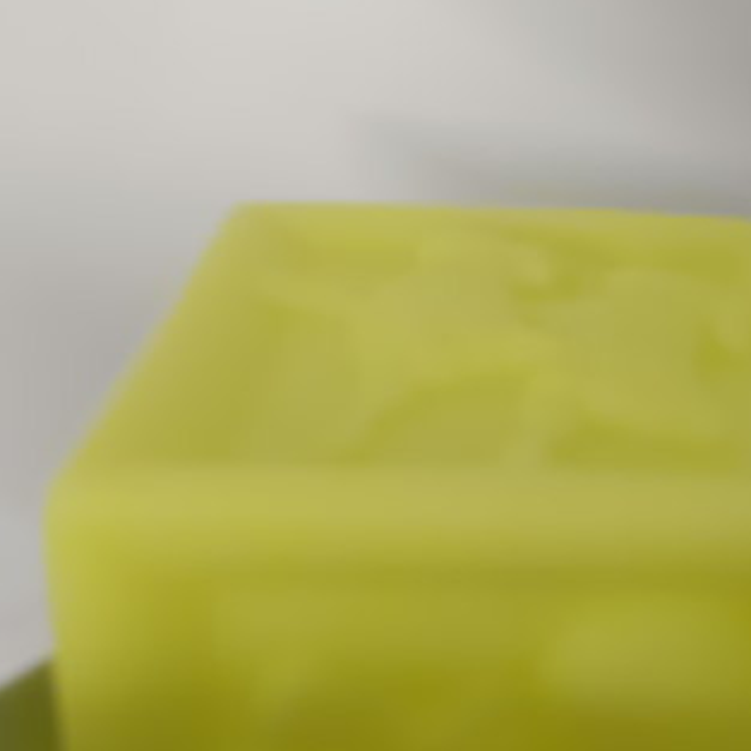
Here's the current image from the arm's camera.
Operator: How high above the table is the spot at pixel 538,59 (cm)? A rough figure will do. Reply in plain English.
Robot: It's 0 cm up.
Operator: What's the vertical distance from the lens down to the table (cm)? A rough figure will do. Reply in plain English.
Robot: It's 15 cm up.
